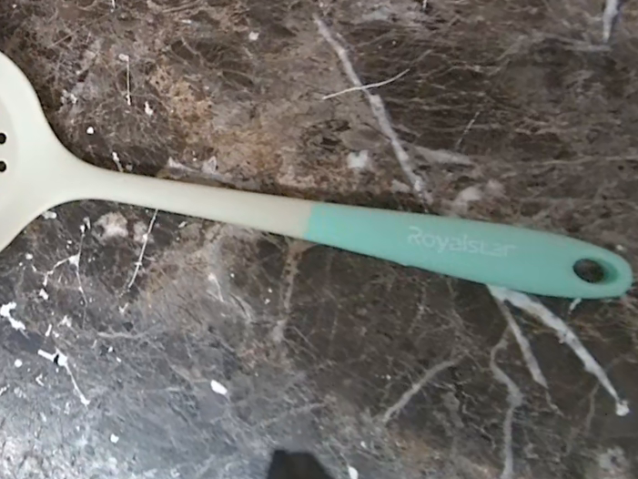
For this image, determine the depth of the point at (437, 10). Answer in cm. No need to be exact. Spell it out.

twenty-eight centimetres

Estimate the distance between the camera and the point at (103, 142). Answer in cm. No need to be exact. Spell it out.

twenty-seven centimetres

How far away from the viewer does the point at (126, 311) sit, in cm? No need to be exact. Spell it out.

twenty-seven centimetres

